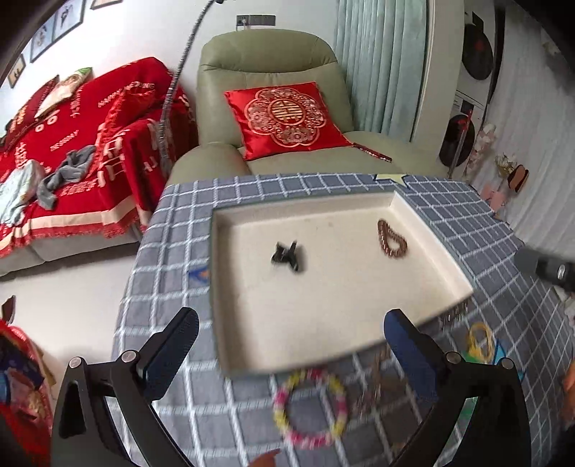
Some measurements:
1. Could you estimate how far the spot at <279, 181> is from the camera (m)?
0.396 m
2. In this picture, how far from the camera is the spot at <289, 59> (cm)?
79.7 cm
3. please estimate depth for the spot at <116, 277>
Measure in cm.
83.1 cm
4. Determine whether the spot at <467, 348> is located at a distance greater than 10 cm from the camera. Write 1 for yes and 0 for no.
1
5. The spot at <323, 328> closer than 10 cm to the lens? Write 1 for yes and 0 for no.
0
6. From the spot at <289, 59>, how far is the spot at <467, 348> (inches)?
47.8 in
